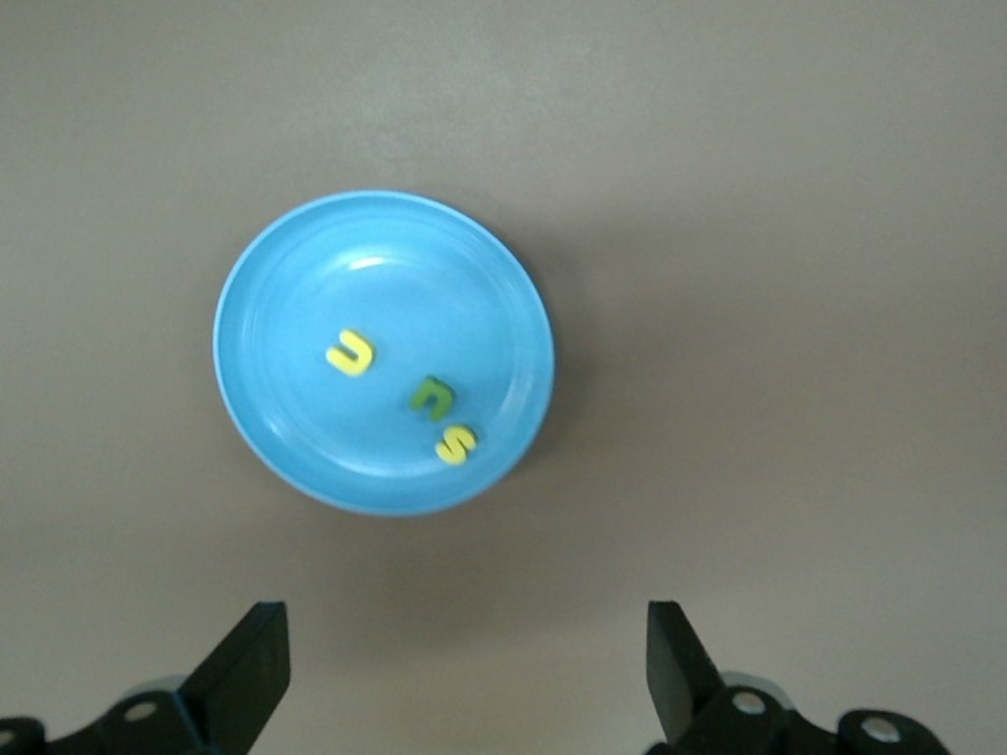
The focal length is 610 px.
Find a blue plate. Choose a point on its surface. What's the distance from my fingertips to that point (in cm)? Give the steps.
Where the fingertips would meet: pixel (470, 614), depth ≈ 16.4 cm
Blue plate: pixel (383, 338), depth ≈ 37.0 cm
Forward = object depth - fingertip depth = 37.0 - 16.4 = 20.6 cm
Right of the fingertips ≈ -6.6 cm
Down from the fingertips ≈ -9.0 cm
Straight-line distance = sqrt(forward^2 + right^2 + down^2) = sqrt(20.6^2 + (-6.6)^2 + (-9.0)^2) = 23.4 cm
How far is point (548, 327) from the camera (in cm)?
35.1
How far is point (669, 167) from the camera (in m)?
0.350
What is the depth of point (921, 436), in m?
0.413
